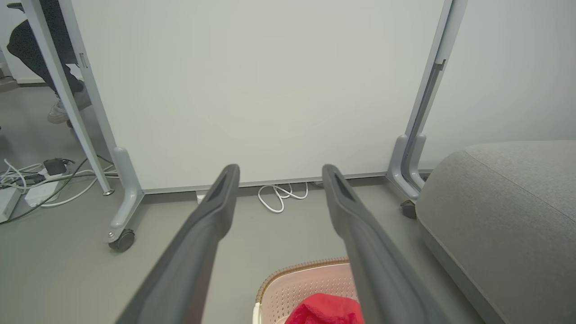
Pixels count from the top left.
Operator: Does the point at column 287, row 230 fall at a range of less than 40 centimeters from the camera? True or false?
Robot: False
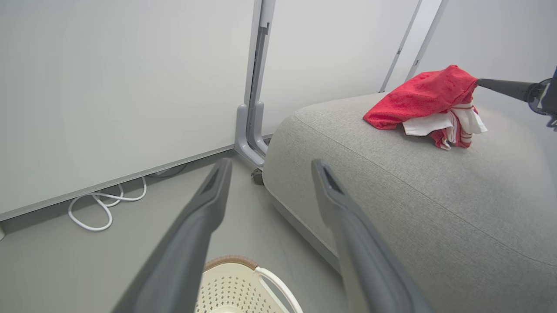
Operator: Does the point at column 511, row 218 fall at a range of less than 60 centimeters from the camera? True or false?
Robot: True
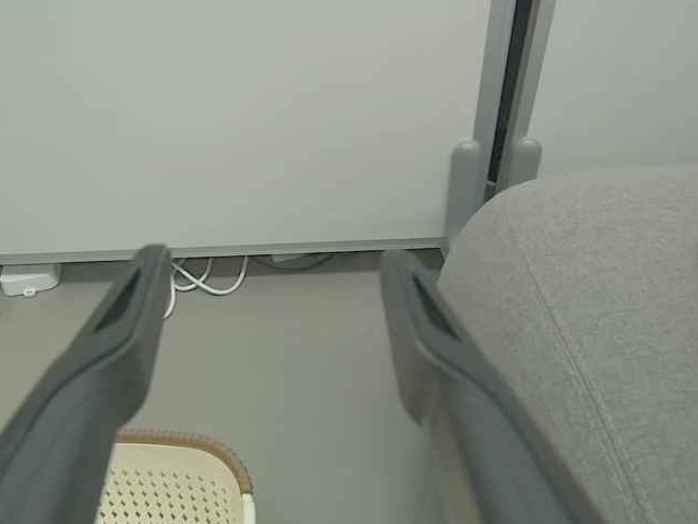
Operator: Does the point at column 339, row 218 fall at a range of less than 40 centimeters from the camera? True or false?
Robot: False
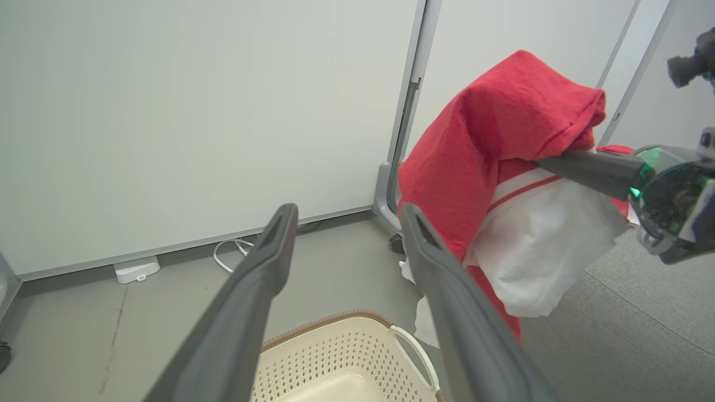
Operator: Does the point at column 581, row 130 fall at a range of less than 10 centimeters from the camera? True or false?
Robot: False
